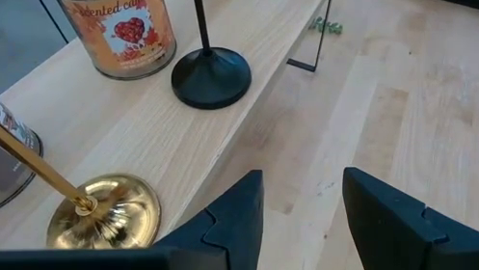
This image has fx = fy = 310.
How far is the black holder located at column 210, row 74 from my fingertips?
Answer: 16.5 centimetres
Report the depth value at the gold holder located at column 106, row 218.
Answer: 18.0 centimetres
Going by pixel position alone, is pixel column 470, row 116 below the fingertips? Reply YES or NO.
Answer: NO
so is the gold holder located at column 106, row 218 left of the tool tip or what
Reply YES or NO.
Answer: YES
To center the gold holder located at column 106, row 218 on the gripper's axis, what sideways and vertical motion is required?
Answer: left by 10.7 centimetres, down by 5.7 centimetres
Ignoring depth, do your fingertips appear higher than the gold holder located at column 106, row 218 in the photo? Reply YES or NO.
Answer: YES
